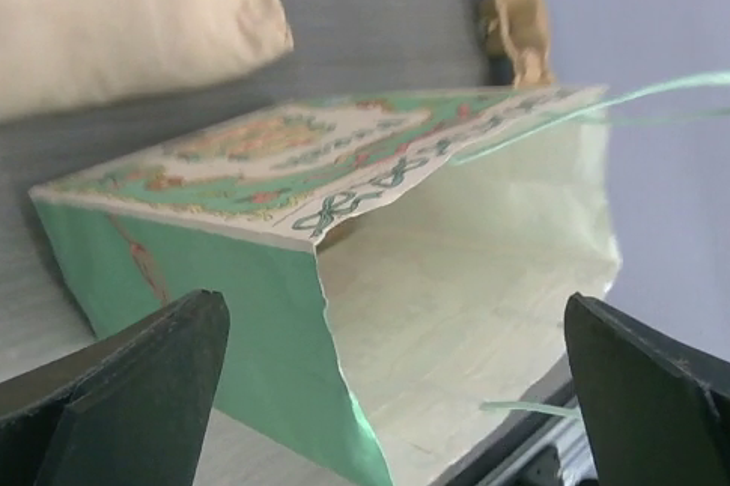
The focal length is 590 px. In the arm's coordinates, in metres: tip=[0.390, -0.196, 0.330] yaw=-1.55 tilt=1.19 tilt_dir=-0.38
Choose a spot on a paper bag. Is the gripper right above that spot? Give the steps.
Paper bag: pixel (371, 340)
Where the gripper would land: (46, 311)
Error right in the image ~ 0.132 m
Error up in the image ~ -0.017 m
Image right, in the arm's axes = (cos(yaw), sin(yaw)) = (cos(-1.55), sin(-1.55)) = (0.021, -1.000)
Image up, in the arm's axes = (-sin(yaw), cos(yaw)) = (1.000, 0.021)
Move = error right * image right + error up * image up = 0.132 * (0.021, -1.000) + (-0.017) * (1.000, 0.021) = (-0.014, -0.132) m
Target = tip + move = (0.390, -0.196) + (-0.014, -0.132) = (0.376, -0.328) m
Length of the move = sqrt((-0.014)**2 + (-0.132)**2) = 0.133 m
Lined up (within 0.02 m)? 0.133 >= 0.02, so no
